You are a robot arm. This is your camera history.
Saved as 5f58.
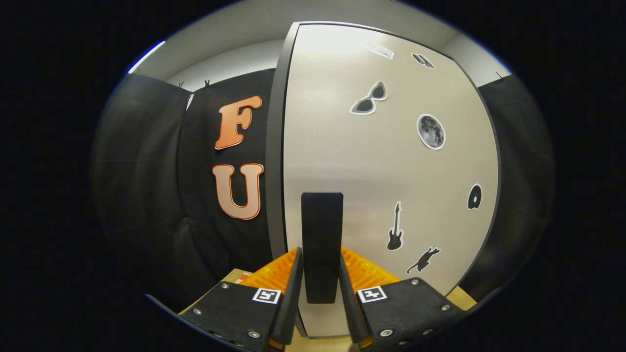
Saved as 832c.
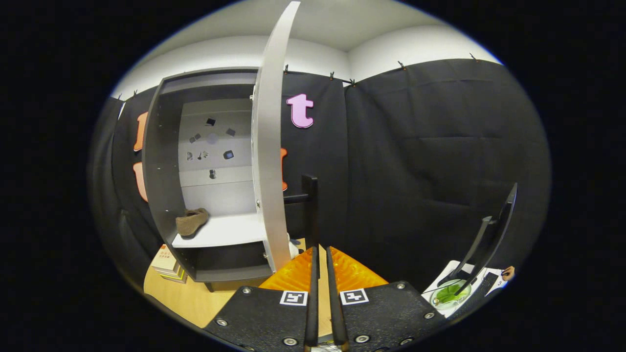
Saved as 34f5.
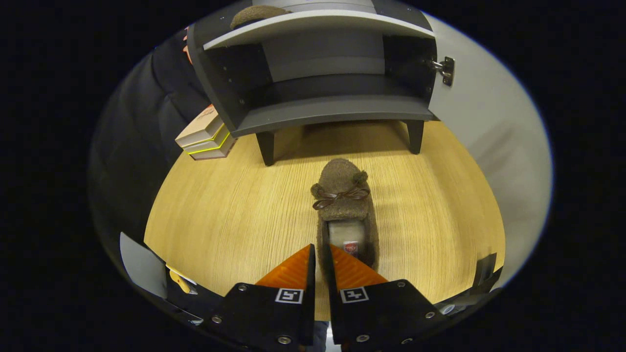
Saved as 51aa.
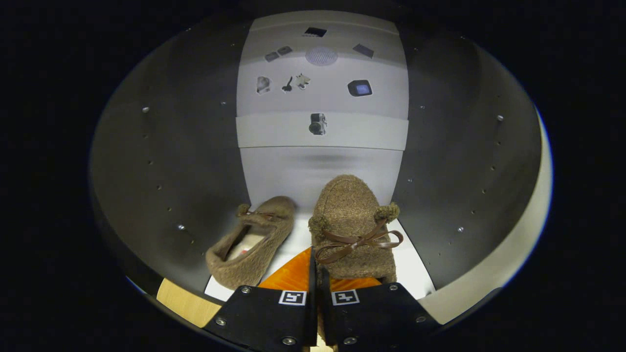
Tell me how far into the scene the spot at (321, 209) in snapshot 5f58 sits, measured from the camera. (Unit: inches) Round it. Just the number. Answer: 5
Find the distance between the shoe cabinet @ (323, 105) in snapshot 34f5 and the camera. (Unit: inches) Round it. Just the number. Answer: 9
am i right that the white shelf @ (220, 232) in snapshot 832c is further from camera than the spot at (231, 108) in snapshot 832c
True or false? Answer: False
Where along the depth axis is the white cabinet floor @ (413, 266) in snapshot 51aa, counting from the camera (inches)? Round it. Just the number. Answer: 7
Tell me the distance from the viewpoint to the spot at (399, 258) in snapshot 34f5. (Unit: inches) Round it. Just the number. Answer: 7
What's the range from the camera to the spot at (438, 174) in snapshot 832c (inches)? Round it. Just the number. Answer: 23
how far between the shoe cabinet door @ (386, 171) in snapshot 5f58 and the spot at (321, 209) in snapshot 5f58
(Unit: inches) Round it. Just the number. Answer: 3
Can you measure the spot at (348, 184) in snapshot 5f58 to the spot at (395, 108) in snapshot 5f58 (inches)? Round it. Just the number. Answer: 4
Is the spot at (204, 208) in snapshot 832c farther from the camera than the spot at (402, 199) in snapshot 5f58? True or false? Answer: True
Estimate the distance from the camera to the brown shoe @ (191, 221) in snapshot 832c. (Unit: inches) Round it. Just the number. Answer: 15
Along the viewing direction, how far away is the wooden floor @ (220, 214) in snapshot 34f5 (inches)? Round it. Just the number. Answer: 10
